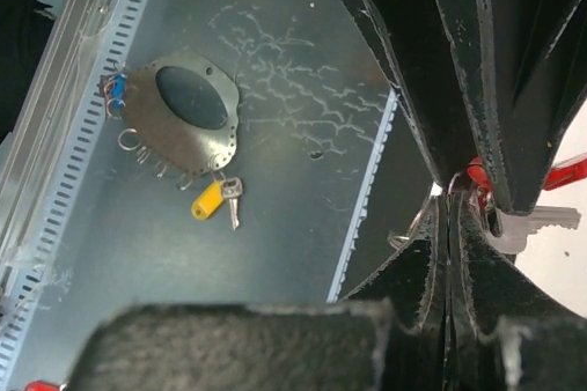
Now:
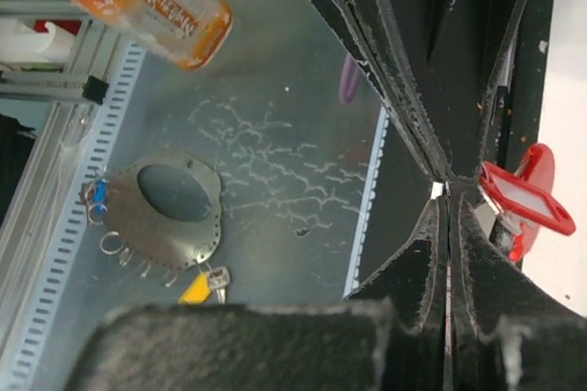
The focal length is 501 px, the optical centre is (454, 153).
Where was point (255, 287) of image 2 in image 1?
[266, 201]
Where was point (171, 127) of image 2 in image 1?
[192, 30]
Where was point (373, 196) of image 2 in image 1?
[389, 128]
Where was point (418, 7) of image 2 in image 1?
moved
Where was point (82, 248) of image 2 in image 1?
[101, 140]
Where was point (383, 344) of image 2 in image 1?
on the gripper
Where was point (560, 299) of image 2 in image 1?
[560, 254]
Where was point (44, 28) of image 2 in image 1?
out of view
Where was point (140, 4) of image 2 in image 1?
out of view
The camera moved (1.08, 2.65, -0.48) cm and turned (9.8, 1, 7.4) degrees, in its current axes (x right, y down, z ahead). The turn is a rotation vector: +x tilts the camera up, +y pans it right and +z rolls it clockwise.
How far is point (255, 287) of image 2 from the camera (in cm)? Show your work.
In image 1: (266, 201)
Lens distortion: small
Corrected for the turn = (266, 201) rotated by (-9.8, -1, -7.4) degrees = (263, 316)
Shift in y = 316 − 287 = 29 px
Pixels from centre = 316 − 153 = 163 px
Depth = (focal length × move down − pixels from centre × move ahead) ÷ shift = (501 × 2.65 − 163 × (-0.48)) ÷ 29 = (1327.65 − (-78.24)) ÷ 29 = 1405.89 ÷ 29 = 48.5 cm
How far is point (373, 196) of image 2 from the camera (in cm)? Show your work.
In image 1: (389, 128)
Lens distortion: small
Corrected for the turn = (389, 128) rotated by (-9.8, -1, -7.4) degrees = (382, 223)
Shift in y = 223 − 196 = 27 px
Pixels from centre = 223 − 153 = 70 px
Depth = (focal length × move down − pixels from centre × move ahead) ÷ shift = (501 × 2.65 − 70 × (-0.48)) ÷ 27 = (1327.65 − (-33.6)) ÷ 27 = 1361.25 ÷ 27 = 50.4 cm
